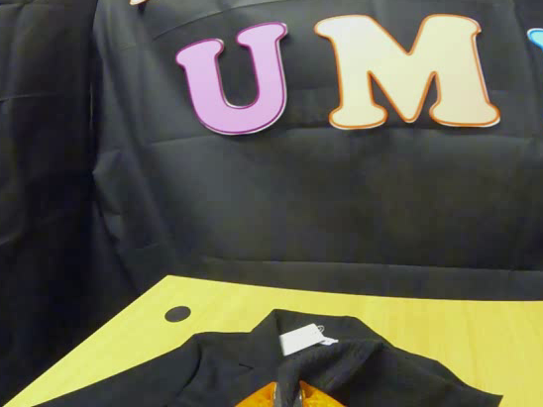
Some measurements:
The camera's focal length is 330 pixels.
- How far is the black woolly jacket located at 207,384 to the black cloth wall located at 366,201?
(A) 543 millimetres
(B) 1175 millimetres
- A
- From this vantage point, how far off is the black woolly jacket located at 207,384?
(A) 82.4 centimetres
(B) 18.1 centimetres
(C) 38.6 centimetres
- C
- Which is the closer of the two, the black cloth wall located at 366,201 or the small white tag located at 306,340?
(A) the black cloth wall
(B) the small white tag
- B
